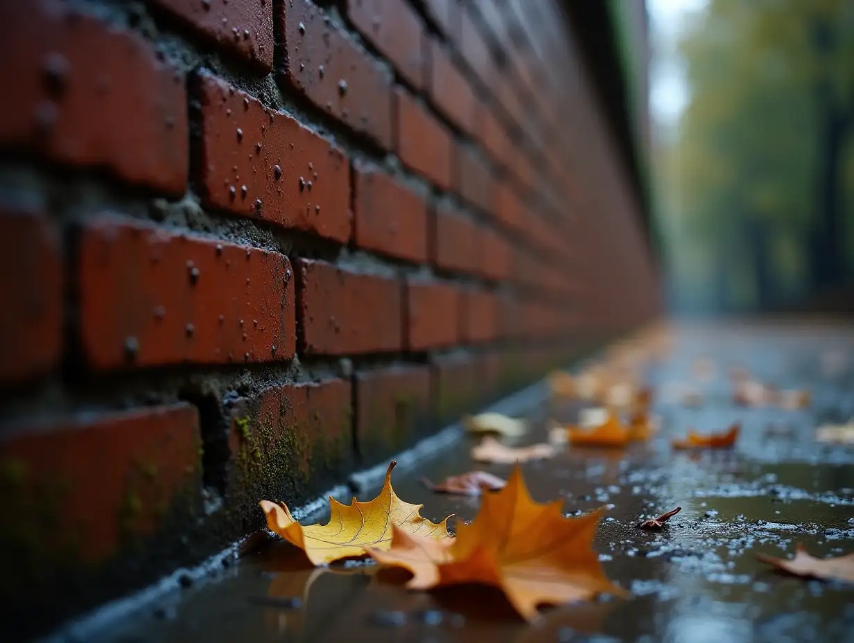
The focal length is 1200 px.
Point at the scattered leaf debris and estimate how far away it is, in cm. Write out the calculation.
Location: (509, 553)
Opposite edges: (371, 548), (596, 556)
Size in pixels = √((596 − 371)² + (556 − 548)²) = 225 px
Real size ≈ 12.0 cm
Depth = focal length × real size / size in pixels = 1200 × 12.0 / 225 = 64.0 cm
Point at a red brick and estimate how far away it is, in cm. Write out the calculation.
Location: (180, 298)
Opposite edges: (81, 285), (293, 315)
Size in pixels = √((293 − 81)² + (315 − 285)²) = 214 px
Real size ≈ 11.5 cm
Depth = focal length × real size / size in pixels = 1200 × 11.5 / 214 = 64.5 cm
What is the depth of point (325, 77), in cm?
84.7
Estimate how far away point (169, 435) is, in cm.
64.5
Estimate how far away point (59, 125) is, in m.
0.555
